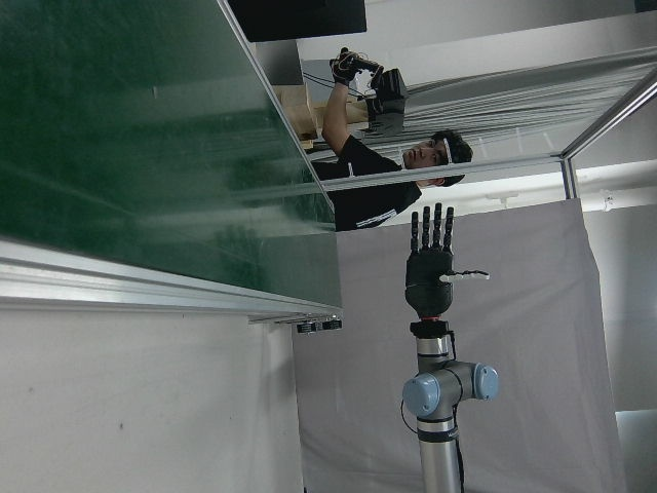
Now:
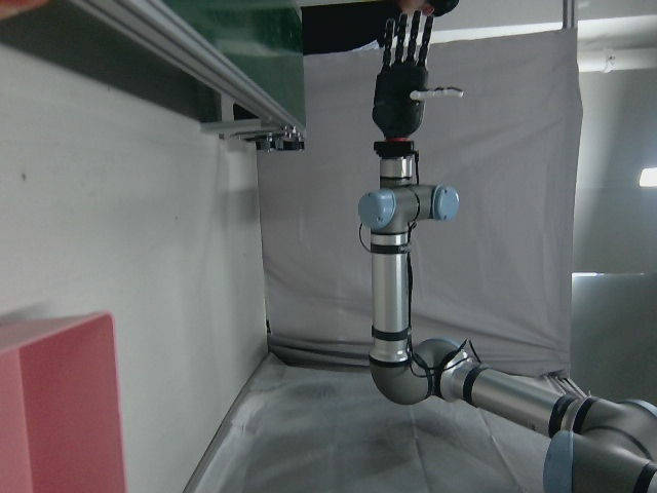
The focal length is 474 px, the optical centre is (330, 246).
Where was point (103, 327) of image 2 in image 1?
out of view
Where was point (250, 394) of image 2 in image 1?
out of view
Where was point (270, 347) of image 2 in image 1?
out of view
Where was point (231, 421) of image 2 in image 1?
out of view
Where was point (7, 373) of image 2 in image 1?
out of view
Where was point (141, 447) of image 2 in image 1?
out of view
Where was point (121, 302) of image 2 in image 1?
out of view
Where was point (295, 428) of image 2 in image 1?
out of view
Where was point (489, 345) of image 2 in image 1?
out of view
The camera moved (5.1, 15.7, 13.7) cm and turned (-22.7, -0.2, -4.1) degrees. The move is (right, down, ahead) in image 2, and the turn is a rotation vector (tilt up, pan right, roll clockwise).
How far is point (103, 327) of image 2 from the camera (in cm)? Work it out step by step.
Same point in image 1: out of view, so can't triangulate
Depth ≈ 45.3 cm
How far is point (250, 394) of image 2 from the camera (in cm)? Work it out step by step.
Same point in image 1: out of view, so can't triangulate
Depth ≈ 111.2 cm
